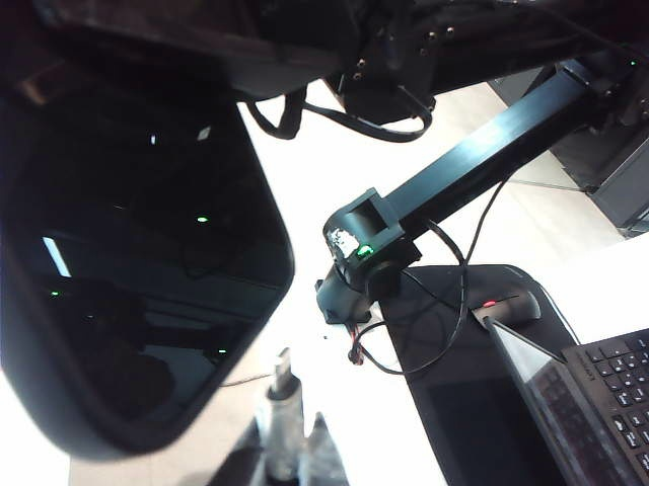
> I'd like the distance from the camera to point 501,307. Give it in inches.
approx. 27.8in
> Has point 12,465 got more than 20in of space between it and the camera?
no
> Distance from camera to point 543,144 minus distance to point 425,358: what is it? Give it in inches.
approx. -3.9in
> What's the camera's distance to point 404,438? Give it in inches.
approx. 19.1in
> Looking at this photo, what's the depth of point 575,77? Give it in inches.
approx. 17.5in
